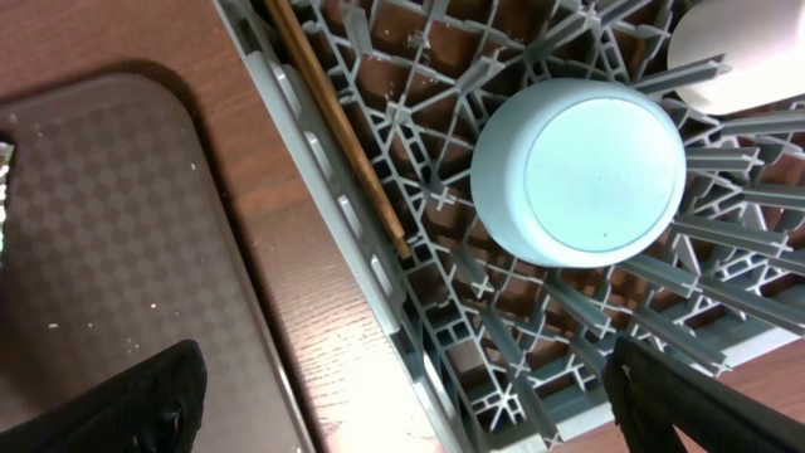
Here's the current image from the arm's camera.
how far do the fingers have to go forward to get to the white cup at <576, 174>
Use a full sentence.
The forward offset of the white cup at <576, 174> from the gripper's fingertips along the gripper's axis is 133 millimetres.
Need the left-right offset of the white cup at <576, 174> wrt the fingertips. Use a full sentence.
I need to move sideways to line up with the white cup at <576, 174>, and the move is 92 millimetres right.
